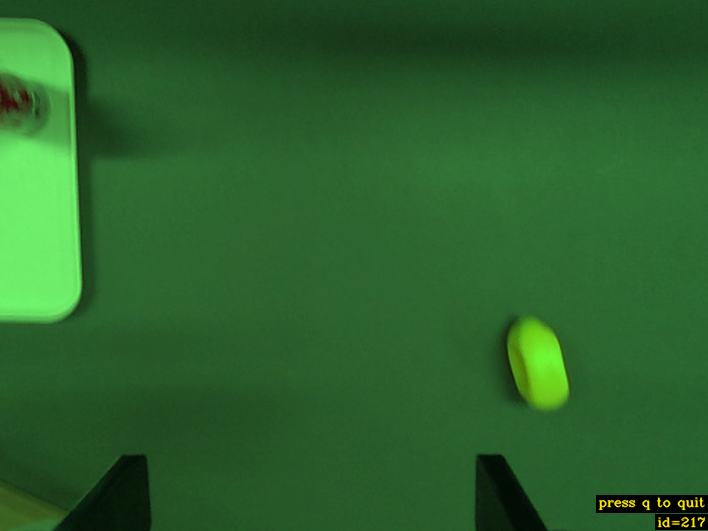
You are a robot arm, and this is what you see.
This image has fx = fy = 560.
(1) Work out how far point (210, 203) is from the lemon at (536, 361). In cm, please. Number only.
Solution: 33.3
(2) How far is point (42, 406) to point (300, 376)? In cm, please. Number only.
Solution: 25.5
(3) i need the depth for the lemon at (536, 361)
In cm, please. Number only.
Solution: 50.6
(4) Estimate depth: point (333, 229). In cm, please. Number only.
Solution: 52.8
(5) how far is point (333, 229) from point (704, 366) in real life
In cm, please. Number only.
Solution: 40.8
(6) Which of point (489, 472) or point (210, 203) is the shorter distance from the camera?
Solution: point (489, 472)
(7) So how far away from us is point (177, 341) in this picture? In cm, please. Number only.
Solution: 53.2
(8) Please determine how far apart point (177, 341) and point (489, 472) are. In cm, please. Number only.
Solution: 45.6
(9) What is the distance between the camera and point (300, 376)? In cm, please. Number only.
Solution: 54.5
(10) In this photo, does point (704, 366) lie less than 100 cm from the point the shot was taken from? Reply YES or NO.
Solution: YES
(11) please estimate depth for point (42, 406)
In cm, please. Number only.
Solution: 53.1
